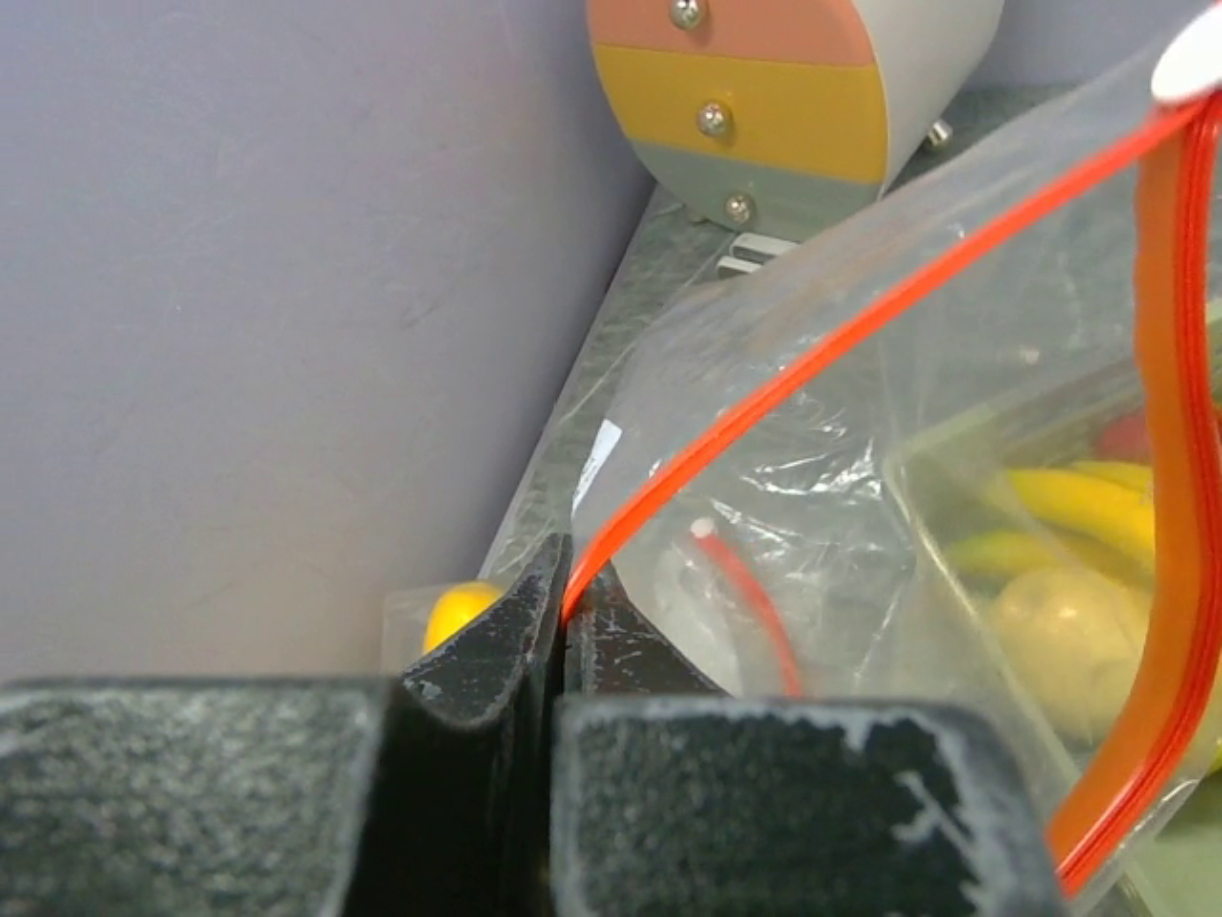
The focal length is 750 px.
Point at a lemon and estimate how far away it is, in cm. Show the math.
Location: (464, 600)
Endpoints: (425, 631), (490, 582)
Size in pixels = sqrt((490 - 425)**2 + (631 - 582)**2) = 81 px
Real size ~ 4.8 cm
Depth = focal length * real size / size in pixels = 750 * 4.8 / 81 = 44.4 cm
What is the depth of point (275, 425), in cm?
41.2
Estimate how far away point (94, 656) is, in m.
0.346
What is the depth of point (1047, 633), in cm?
33.3
